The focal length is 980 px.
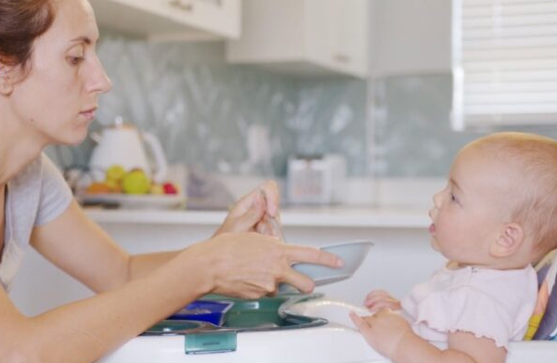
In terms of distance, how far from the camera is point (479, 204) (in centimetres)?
128

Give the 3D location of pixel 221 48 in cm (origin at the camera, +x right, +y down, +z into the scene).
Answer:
(-21, -49, 360)

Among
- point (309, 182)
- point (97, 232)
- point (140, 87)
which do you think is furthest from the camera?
point (309, 182)

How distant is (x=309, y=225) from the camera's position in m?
2.35

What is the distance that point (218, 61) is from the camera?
11.8ft

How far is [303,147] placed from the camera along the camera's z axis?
4.42m

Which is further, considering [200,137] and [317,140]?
[317,140]

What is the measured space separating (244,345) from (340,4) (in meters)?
2.94

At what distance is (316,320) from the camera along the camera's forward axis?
118cm

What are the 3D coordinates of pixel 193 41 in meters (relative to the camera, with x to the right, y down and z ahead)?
(-0.29, -0.48, 3.37)

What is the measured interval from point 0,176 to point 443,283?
0.68 m

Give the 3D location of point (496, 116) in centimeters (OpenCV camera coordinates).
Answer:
(89, -26, 400)

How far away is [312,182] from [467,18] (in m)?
0.93

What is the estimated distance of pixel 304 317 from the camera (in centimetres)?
122

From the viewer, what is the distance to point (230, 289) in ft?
4.07

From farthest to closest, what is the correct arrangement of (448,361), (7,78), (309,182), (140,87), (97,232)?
(309,182), (140,87), (97,232), (7,78), (448,361)

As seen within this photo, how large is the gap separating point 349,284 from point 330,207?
116cm

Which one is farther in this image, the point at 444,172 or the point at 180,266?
the point at 444,172

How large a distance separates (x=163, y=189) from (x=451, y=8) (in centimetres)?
195

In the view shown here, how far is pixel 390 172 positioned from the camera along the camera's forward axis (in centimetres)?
429

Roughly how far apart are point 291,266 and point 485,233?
0.26 meters

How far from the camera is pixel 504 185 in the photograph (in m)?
1.26
